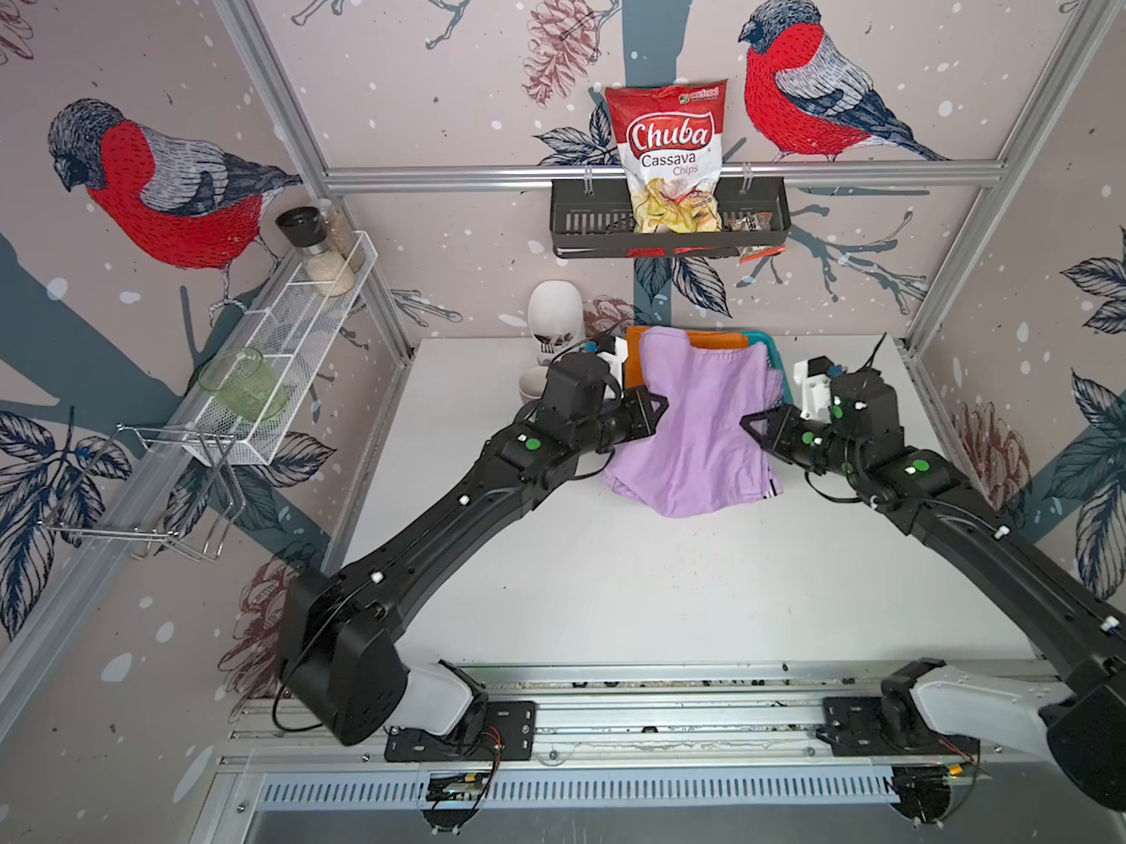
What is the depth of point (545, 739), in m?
0.748
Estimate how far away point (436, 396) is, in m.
1.177
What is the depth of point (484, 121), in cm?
90.4
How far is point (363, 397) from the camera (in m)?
1.180
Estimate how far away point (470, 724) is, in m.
0.650
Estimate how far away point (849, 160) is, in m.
0.962
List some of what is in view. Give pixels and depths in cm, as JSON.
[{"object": "black lid spice jar", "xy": [306, 228], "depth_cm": 79.8}, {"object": "wire hook rack", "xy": [178, 487], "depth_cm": 68.8}, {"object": "small glass spice jar", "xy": [341, 235], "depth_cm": 87.0}, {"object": "red Chuba chips bag", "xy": [669, 136], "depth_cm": 81.3}, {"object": "green glass bowl", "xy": [248, 386], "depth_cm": 67.8}]
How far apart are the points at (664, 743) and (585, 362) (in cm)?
54.5
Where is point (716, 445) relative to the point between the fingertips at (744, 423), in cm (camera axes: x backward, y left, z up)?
-1.7, 3.8, -3.4
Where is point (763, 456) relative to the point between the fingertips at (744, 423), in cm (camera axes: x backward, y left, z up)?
4.1, -1.8, -4.3
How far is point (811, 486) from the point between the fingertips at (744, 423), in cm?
14.6
